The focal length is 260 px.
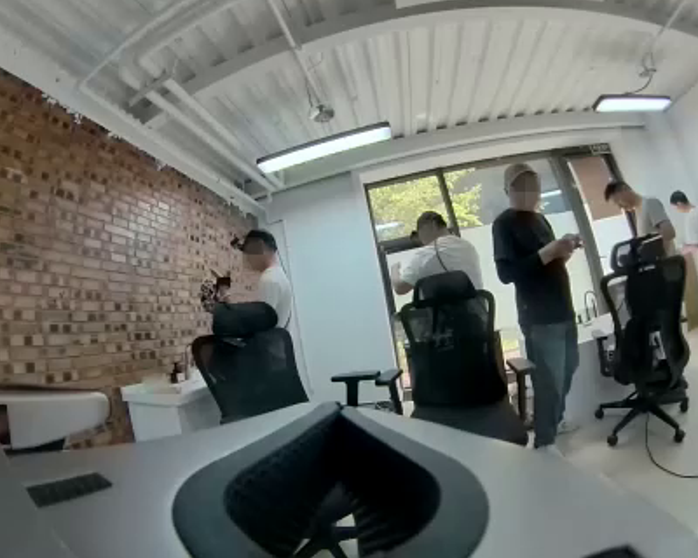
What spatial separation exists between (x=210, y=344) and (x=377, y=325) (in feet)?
6.50

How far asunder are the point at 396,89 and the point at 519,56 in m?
1.15

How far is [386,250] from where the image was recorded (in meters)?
3.06

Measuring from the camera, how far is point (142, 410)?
116.2cm

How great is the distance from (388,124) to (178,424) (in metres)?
2.43

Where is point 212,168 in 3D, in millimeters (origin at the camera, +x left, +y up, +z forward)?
(1544, 1248, 2629)

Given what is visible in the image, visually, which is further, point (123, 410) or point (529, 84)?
point (529, 84)

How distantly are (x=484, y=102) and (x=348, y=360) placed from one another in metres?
3.12

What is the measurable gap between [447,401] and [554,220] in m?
2.82

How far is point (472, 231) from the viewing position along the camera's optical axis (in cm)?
290.4

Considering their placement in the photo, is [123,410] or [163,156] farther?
[163,156]

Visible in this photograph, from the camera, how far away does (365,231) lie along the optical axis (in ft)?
9.56

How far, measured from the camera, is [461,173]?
299.3cm

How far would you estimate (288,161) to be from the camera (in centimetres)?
217.8

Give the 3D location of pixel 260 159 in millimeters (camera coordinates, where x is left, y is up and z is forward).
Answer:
(779, 1059, 2137)

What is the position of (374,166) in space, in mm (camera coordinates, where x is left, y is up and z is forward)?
(-298, 1312, 2912)

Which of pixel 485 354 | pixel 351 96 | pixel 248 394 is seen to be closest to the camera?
pixel 248 394

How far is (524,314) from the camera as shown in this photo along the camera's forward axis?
1244mm

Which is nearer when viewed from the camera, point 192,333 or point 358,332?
point 192,333

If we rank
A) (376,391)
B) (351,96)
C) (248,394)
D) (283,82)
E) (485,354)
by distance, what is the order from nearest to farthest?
1. (248,394)
2. (485,354)
3. (283,82)
4. (351,96)
5. (376,391)

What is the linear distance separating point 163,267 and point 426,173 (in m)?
2.96

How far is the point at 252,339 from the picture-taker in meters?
1.20

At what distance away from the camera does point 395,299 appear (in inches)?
118.41
